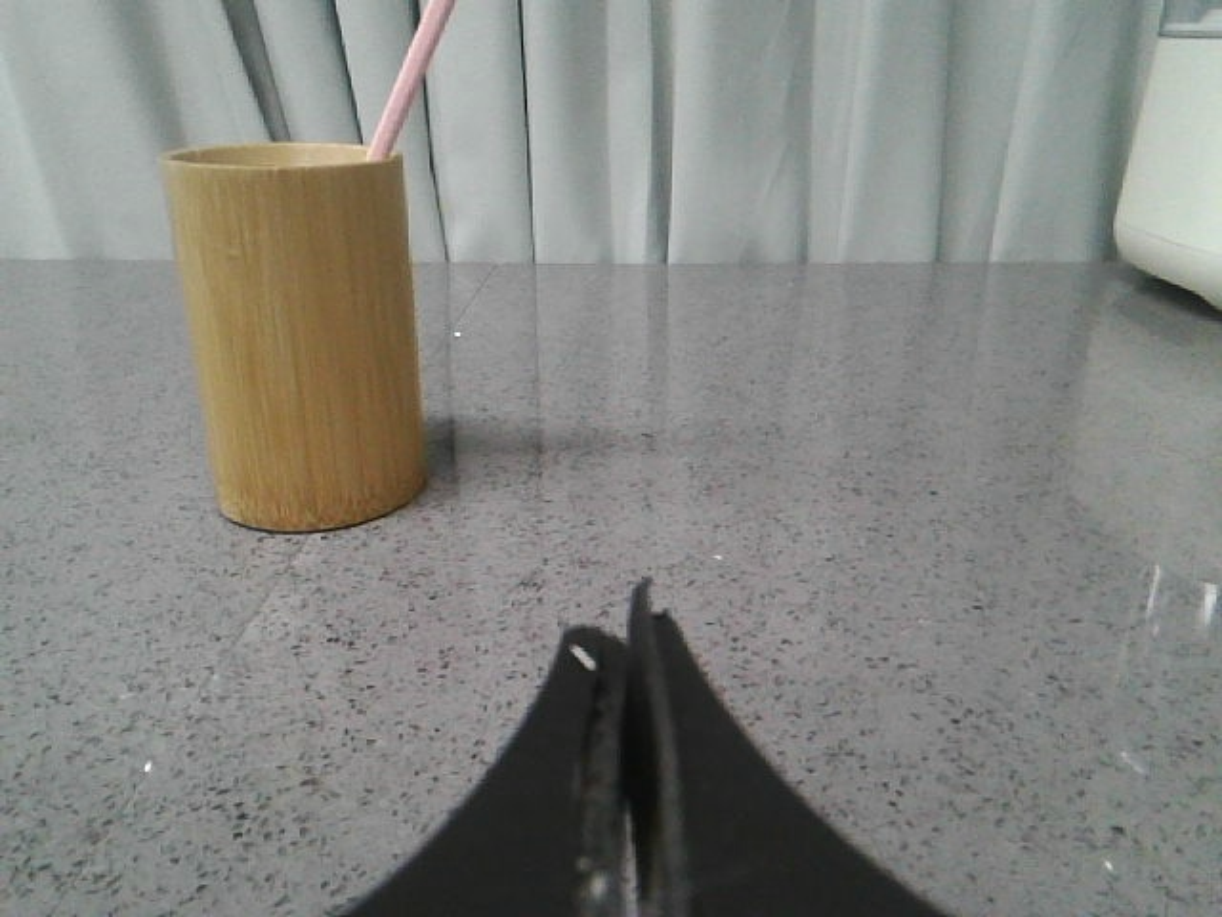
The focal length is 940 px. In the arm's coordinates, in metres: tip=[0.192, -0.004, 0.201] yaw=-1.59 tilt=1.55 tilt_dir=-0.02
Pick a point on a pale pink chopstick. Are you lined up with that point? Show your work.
Pale pink chopstick: pixel (384, 132)
Spot straight below the gripper: below the picture
Offset right in the picture ≈ -0.078 m
Offset up in the picture ≈ 0.242 m
Picture right, in the arm's axes = (cos(yaw), sin(yaw)) = (cos(-1.59), sin(-1.59)) = (-0.019, -1.000)
Picture up, in the arm's axes = (-sin(yaw), cos(yaw)) = (1.000, -0.019)
Move = offset right × picture right + offset up × picture up = -0.078 × (-0.019, -1.000) + 0.242 × (1.000, -0.019) = (0.243, 0.073) m
New position = tip + move = (0.192, -0.004) + (0.243, 0.073) = (0.435, 0.069) m
Length of the move = √(0.243² + 0.073²) = 0.254 m
Lined up (within 0.02 m)? 0.254 ≥ 0.02, so no
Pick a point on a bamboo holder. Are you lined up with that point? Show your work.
Bamboo holder: pixel (291, 230)
Spot straight below the gripper: below the picture
Offset right in the picture ≈ -0.104 m
Offset up in the picture ≈ 0.210 m
Picture right, in the arm's axes = (cos(yaw), sin(yaw)) = (cos(-1.59), sin(-1.59)) = (-0.019, -1.000)
Picture up, in the arm's axes = (-sin(yaw), cos(yaw)) = (1.000, -0.019)
Move = offset right × picture right + offset up × picture up = -0.104 × (-0.019, -1.000) + 0.210 × (1.000, -0.019) = (0.212, 0.100) m
New position = tip + move = (0.192, -0.004) + (0.212, 0.100) = (0.404, 0.096) m
Length of the move = √(0.212² + 0.100²) = 0.234 m
Lined up (within 0.02 m)? 0.234 ≥ 0.02, so no
